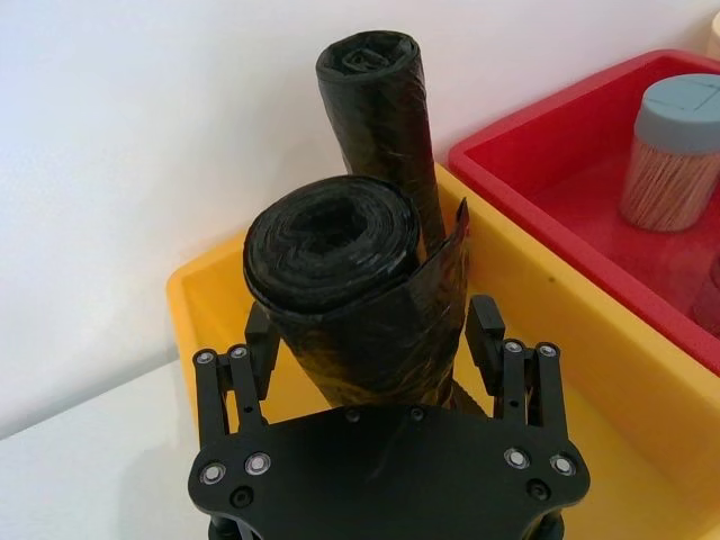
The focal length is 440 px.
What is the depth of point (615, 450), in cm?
20.6
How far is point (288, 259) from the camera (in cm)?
11.3
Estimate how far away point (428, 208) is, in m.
0.226
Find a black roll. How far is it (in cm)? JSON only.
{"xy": [371, 79], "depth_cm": 17.1}
